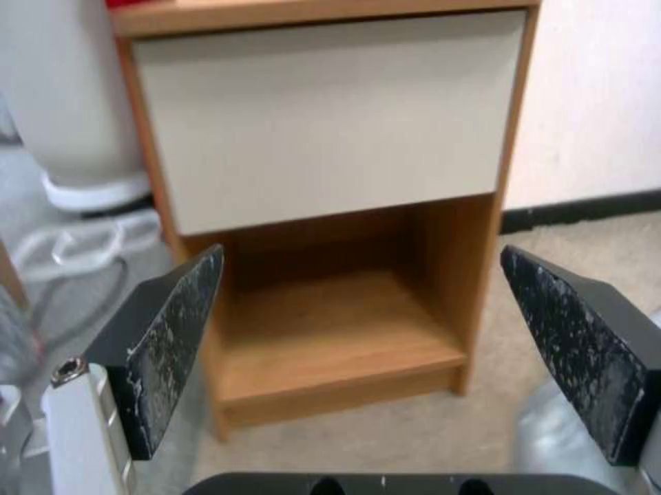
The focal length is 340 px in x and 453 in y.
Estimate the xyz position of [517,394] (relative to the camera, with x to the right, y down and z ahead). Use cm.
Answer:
(31.0, 18.5, 55.1)

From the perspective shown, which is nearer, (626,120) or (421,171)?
(421,171)

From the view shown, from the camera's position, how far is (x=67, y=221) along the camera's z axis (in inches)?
39.46

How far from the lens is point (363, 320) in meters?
0.573

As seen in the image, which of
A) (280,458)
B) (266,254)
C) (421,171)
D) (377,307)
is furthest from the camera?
(266,254)

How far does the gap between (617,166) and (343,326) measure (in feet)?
2.671

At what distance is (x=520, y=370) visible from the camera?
0.584 metres

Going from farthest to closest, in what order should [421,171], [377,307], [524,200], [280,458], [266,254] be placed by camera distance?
[524,200] → [266,254] → [377,307] → [280,458] → [421,171]

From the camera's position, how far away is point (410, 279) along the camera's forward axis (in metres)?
0.643

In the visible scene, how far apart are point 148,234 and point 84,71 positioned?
329mm

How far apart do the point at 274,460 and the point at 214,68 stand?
402 millimetres

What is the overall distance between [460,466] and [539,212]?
624 millimetres

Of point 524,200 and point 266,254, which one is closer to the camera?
point 266,254

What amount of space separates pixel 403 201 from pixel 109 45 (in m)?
0.822

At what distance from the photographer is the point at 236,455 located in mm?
494

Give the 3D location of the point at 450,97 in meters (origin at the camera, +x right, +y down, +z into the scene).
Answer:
(0.122, -0.113, 0.339)

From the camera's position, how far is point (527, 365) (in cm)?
59.3

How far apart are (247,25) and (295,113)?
0.071 metres

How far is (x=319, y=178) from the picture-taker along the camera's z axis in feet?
1.169

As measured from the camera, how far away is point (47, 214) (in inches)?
41.30

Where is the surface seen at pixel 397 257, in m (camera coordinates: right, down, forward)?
(0.139, 0.017, 0.691)

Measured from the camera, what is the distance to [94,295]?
30.11 inches

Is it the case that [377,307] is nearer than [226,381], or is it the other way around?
[226,381]
